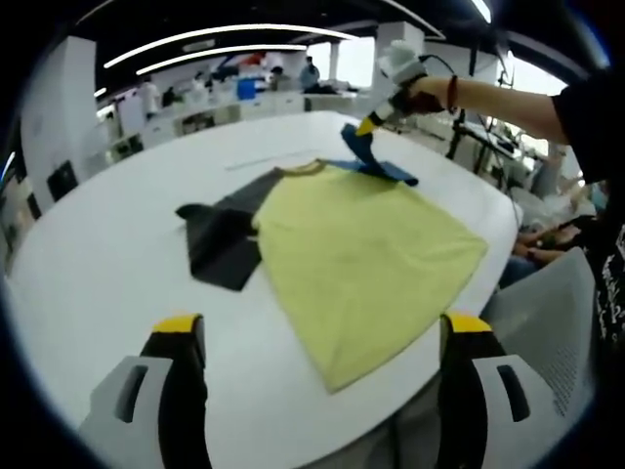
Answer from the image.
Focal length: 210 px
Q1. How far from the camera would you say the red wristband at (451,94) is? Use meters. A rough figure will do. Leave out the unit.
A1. 0.22

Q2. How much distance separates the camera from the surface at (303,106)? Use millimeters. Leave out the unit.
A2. 2293

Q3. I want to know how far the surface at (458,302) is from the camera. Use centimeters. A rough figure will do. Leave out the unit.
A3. 22

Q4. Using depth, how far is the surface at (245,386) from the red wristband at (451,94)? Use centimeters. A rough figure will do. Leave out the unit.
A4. 45

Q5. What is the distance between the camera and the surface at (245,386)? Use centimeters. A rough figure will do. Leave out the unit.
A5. 15

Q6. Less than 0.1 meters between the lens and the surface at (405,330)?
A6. no

